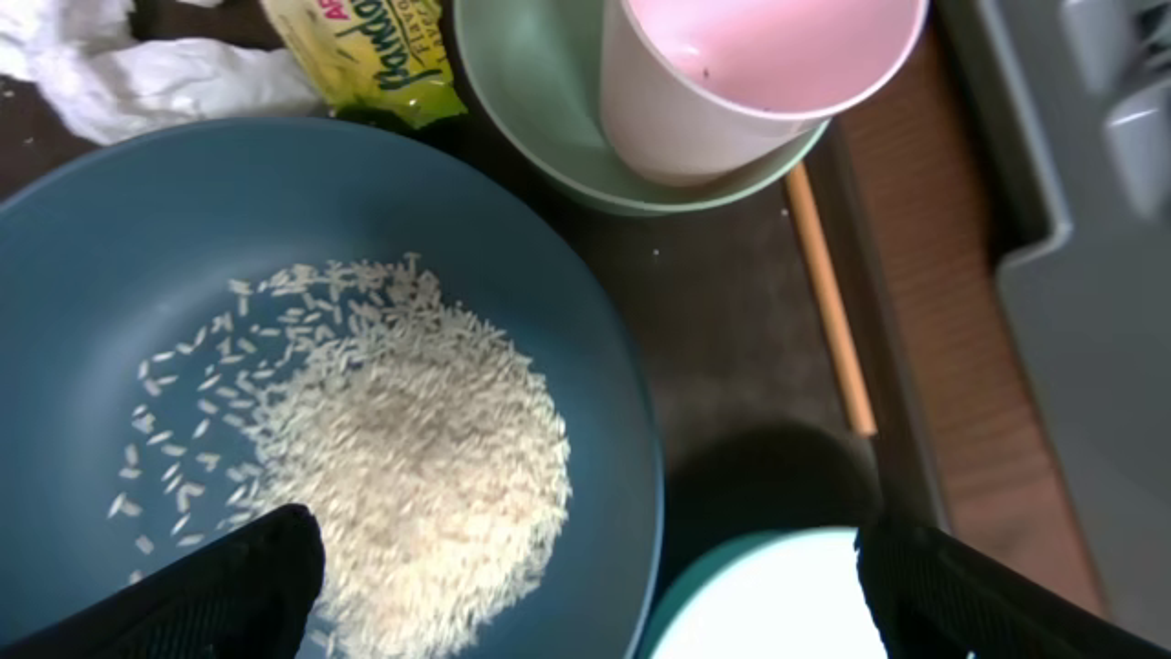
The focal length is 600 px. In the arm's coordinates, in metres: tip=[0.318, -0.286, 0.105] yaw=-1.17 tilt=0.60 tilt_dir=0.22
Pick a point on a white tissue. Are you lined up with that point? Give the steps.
White tissue: pixel (128, 88)
Where the gripper would land if it went straight down: (547, 472)
Error right in the image ≈ -0.131 m
Error up in the image ≈ 0.116 m
Image right, in the arm's axes = (cos(yaw), sin(yaw)) = (cos(-1.17), sin(-1.17)) = (0.390, -0.921)
Image up, in the arm's axes = (-sin(yaw), cos(yaw)) = (0.921, 0.390)
Move = error right * image right + error up * image up = -0.131 * (0.390, -0.921) + 0.116 * (0.921, 0.390) = (0.056, 0.166) m
New position = tip + move = (0.318, -0.286) + (0.056, 0.166) = (0.374, -0.120) m
Length of the move = sqrt(0.056^2 + 0.166^2) = 0.175 m
Lined up (within 0.02 m)? 0.175 >= 0.02, so no
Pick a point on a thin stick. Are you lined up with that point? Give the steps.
Thin stick: pixel (807, 218)
Where the gripper would land if it went straight down: (547, 472)
Error right in the image ≈ 0.095 m
Error up in the image ≈ 0.092 m
Image right, in the arm's axes = (cos(yaw), sin(yaw)) = (cos(-1.17), sin(-1.17)) = (0.390, -0.921)
Image up, in the arm's axes = (-sin(yaw), cos(yaw)) = (0.921, 0.390)
Move = error right * image right + error up * image up = 0.095 * (0.390, -0.921) + 0.092 * (0.921, 0.390) = (0.122, -0.052) m
New position = tip + move = (0.318, -0.286) + (0.122, -0.052) = (0.440, -0.338) m
Length of the move = sqrt(0.122^2 + (-0.052)^2) = 0.133 m
Lined up (within 0.02 m)? 0.133 >= 0.02, so no
